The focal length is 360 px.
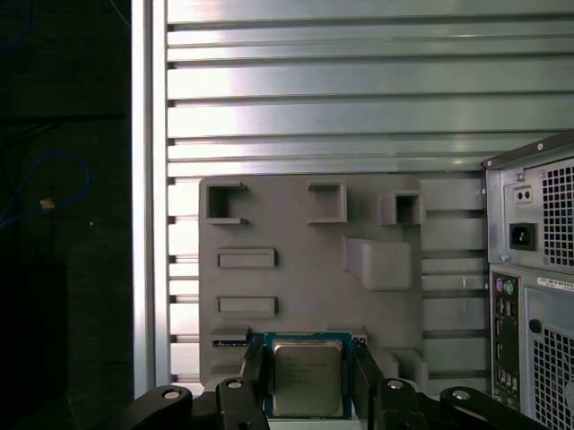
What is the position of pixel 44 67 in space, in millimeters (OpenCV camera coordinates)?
(-861, -538, 1242)

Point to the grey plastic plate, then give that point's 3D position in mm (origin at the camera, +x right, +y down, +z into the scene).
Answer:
[304, 269], at (17, 49, 348)

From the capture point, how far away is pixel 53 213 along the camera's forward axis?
1224mm

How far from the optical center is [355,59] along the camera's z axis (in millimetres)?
361

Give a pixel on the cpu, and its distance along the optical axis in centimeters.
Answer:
[308,380], 14.2 centimeters

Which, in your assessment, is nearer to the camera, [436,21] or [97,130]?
[436,21]

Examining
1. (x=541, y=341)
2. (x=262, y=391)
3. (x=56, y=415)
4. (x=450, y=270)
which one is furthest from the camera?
(x=56, y=415)

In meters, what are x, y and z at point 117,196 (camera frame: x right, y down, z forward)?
(-0.588, -0.079, 1.225)

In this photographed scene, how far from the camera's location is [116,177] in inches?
48.29

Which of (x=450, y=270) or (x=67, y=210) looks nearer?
(x=450, y=270)

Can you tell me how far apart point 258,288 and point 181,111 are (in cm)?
19.6

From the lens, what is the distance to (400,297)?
1.139 ft

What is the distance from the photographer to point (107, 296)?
3.969 ft

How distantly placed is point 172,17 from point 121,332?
1122mm

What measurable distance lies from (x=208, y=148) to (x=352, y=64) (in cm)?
17.1

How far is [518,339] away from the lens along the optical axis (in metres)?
0.297

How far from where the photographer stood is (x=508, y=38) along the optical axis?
14.10 inches

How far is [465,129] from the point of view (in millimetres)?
356

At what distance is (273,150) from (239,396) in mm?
290
